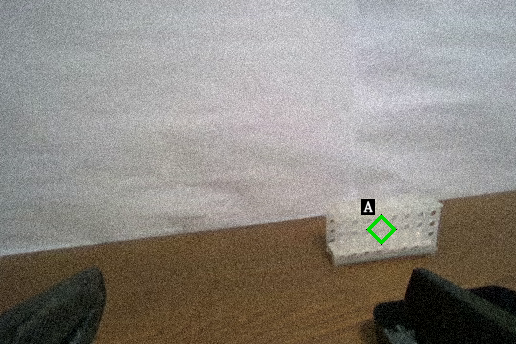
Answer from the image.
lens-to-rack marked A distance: 0.51 m.
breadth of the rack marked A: 0.10 m.
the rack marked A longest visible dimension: 0.19 m.
